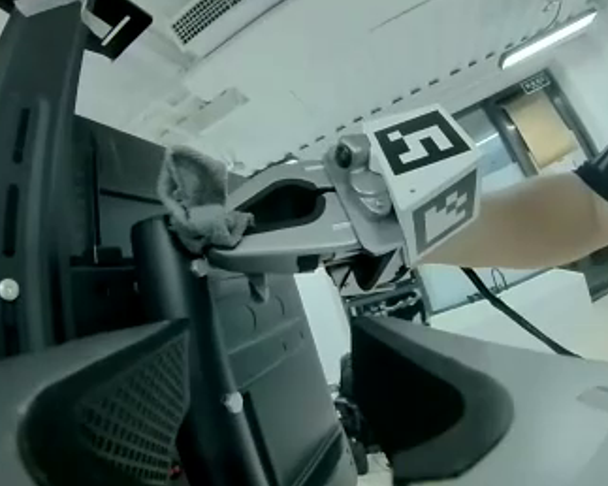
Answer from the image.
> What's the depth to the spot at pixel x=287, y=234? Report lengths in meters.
0.194
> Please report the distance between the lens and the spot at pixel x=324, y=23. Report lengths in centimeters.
124.0
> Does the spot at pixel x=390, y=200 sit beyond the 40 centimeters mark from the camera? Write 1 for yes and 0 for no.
0
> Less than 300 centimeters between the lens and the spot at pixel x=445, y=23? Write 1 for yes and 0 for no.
1
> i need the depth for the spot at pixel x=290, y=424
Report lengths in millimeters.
445
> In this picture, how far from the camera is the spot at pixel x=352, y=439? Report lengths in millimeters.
1841
